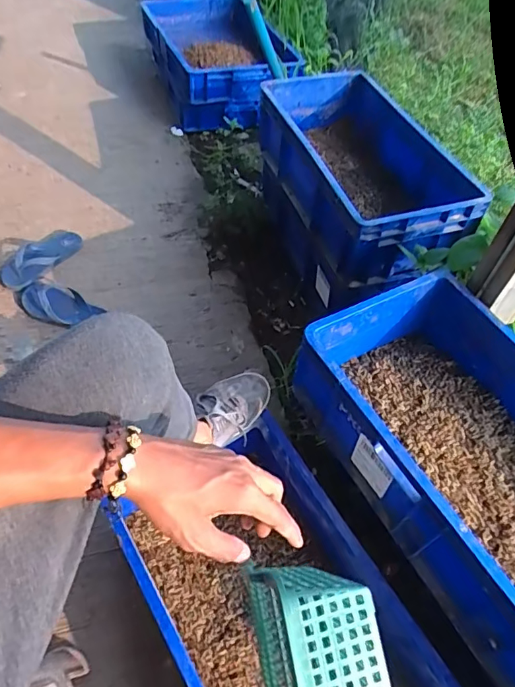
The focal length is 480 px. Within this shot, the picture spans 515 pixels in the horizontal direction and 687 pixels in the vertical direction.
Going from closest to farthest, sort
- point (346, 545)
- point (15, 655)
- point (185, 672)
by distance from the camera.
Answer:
1. point (15, 655)
2. point (185, 672)
3. point (346, 545)

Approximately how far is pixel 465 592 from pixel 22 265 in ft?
4.089

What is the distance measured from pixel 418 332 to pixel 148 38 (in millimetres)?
1780

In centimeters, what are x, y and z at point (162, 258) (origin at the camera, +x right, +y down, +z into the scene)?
(-28.2, -25.0, 142.8)

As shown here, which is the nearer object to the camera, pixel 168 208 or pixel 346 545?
pixel 346 545

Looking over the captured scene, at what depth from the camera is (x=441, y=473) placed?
817mm

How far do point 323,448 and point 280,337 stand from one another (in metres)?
0.371

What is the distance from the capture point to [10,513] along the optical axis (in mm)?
355

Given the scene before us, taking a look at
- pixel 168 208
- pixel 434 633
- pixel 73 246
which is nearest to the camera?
pixel 434 633

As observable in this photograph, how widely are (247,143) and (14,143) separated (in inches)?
31.86

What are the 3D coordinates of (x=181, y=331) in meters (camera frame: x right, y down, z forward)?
(-0.200, -0.032, 1.278)

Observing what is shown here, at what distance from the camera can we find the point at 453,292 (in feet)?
3.018

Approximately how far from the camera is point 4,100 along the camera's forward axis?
6.469 ft

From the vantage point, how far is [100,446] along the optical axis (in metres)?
0.345

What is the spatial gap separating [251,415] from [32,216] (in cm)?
103.4

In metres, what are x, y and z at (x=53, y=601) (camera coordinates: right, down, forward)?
(-0.156, 0.197, 0.371)

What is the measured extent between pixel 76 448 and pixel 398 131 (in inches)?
50.60

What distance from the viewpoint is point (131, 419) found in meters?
0.403

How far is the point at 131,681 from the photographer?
816 millimetres

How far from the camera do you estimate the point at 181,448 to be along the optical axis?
14.74 inches

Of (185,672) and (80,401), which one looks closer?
(80,401)

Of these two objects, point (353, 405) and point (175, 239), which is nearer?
point (353, 405)

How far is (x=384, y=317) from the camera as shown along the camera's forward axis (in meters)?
0.927
